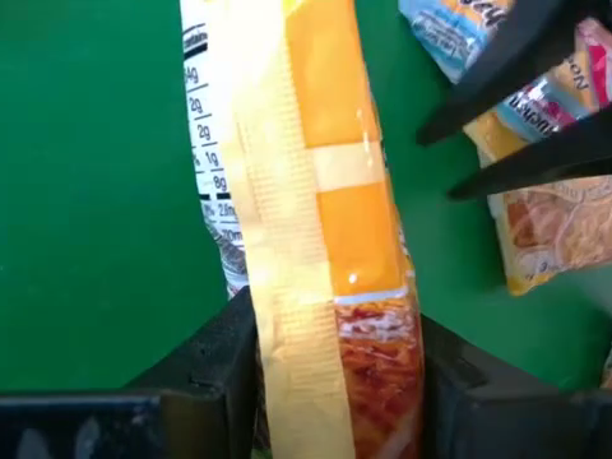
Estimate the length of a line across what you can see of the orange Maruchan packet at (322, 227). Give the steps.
Actual size ≈ 2.8 cm
Opposite edges: (244, 241), (397, 215)
Size in the image = √((397 - 244)² + (241 - 215)²) = 155 px
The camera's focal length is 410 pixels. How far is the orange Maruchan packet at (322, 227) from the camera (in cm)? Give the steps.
Depth = focal length · actual size / size in the image = 410 · 2.8 / 155 = 7.4 cm
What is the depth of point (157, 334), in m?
0.163
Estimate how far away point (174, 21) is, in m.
0.179
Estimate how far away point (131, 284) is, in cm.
16.1
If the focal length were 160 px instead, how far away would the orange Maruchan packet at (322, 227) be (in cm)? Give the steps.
Depth = focal length · actual size / size in the image = 160 · 2.8 / 155 = 2.9 cm
